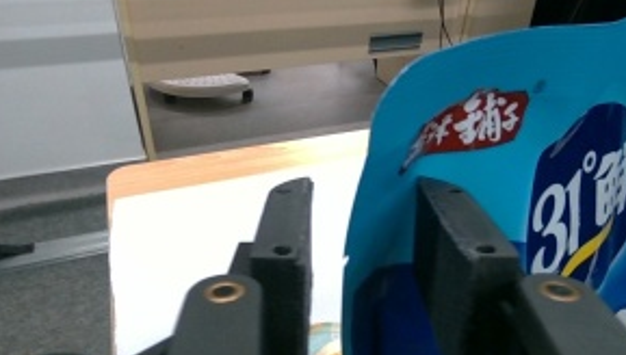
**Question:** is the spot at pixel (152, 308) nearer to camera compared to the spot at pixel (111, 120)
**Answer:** Yes

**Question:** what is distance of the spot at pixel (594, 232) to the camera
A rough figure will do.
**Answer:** ~6 inches

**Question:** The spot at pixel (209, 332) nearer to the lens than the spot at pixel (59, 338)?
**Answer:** Yes

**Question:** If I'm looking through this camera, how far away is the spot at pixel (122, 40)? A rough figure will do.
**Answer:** ~53 inches

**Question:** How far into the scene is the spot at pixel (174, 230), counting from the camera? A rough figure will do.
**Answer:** ~17 inches

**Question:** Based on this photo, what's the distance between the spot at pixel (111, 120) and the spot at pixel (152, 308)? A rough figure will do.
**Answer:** ~48 inches

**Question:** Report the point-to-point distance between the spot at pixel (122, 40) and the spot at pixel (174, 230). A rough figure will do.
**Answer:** ~43 inches

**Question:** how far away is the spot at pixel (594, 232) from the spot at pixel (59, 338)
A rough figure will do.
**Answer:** ~46 inches

